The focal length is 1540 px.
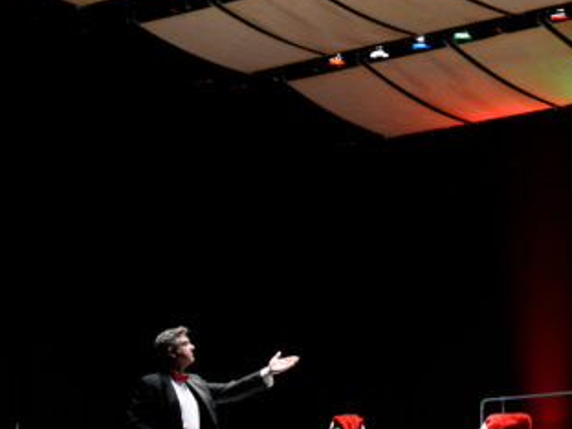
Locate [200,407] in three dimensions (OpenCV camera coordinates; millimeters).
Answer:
(-531, 1209, 9675)

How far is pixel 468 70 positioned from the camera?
57.9 feet

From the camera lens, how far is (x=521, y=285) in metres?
18.6

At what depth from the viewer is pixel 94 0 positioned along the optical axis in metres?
17.0

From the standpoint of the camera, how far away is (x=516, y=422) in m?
9.01

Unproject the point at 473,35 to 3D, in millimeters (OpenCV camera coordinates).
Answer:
(2099, -1998, 17066)

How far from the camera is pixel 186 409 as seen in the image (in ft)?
31.3

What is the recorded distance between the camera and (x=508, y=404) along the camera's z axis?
1834 cm

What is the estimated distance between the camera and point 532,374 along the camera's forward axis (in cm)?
1819

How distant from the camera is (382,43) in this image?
57.2 ft

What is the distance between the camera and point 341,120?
1970 centimetres
